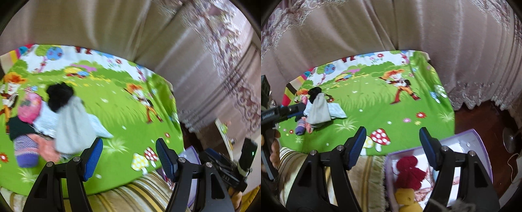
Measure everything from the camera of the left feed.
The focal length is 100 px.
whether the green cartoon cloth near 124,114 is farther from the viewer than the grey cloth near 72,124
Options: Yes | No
Yes

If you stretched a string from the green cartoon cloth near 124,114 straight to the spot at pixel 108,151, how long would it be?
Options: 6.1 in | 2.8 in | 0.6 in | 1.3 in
6.1 in

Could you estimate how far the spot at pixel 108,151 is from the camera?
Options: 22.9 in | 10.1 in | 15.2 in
10.1 in

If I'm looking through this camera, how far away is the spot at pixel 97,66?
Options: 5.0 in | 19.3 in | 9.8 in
19.3 in

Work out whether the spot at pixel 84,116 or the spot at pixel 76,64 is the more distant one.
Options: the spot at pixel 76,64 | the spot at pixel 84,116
the spot at pixel 76,64

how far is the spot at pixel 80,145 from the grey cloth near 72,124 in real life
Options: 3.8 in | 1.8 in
1.8 in

